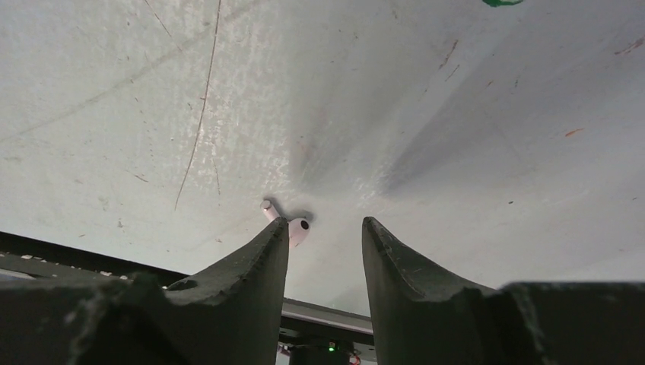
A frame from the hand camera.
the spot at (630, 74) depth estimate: 3.9 inches
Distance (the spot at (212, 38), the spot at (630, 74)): 5.0 inches
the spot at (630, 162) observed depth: 5.0 inches
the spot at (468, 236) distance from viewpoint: 7.0 inches
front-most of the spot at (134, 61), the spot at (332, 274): The spot at (134, 61)
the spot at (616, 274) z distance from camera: 7.9 inches
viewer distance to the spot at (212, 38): 3.9 inches
